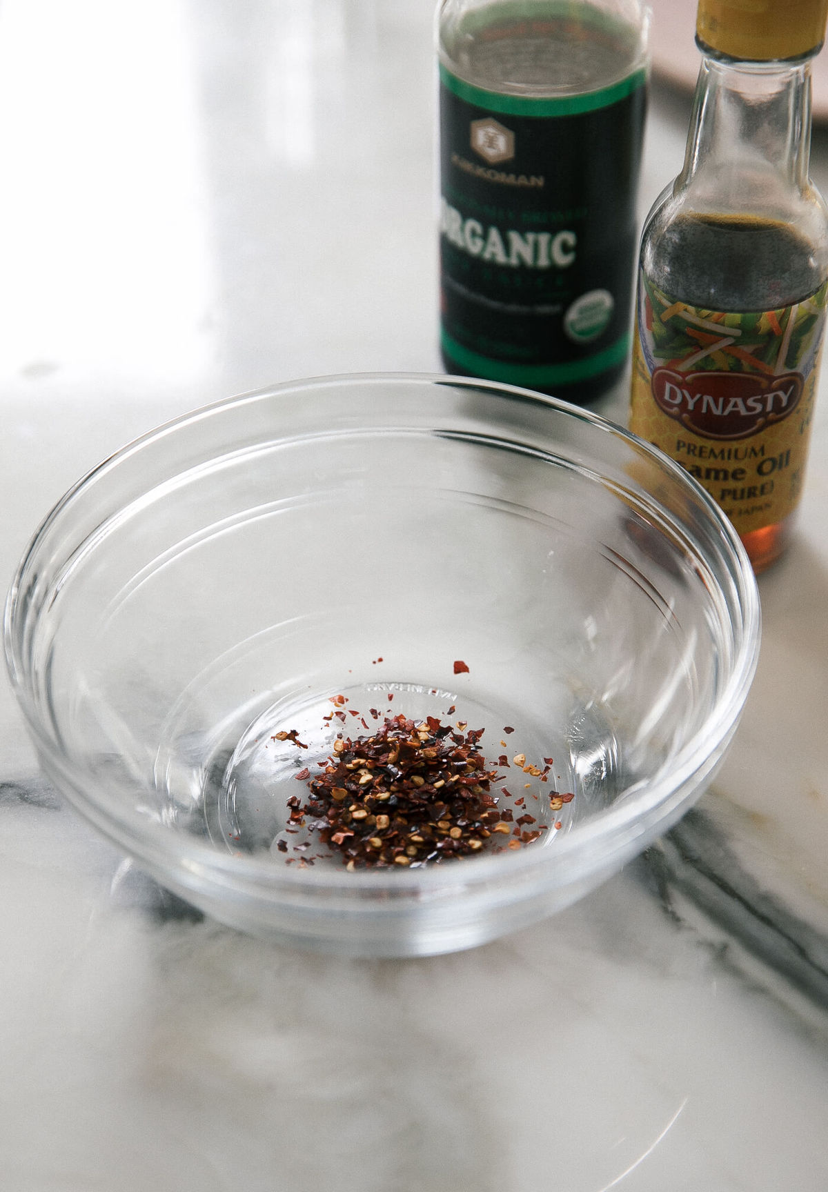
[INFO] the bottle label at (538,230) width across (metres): 0.055
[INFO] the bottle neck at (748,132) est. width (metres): 0.030
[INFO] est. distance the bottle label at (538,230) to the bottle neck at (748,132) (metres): 0.079
